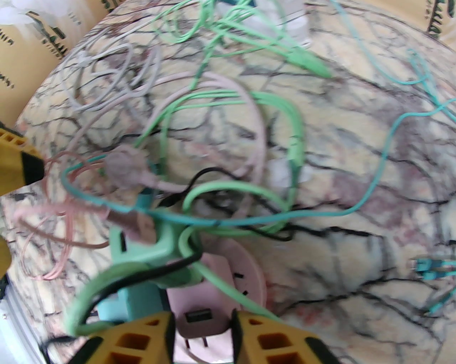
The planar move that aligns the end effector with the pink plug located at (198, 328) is 0.5 centimetres left and 1.3 centimetres down.
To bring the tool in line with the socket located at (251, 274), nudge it right.
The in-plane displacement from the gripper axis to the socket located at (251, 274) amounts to 2.9 centimetres right and 4.0 centimetres down.
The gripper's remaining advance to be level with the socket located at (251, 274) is 5.0 centimetres.
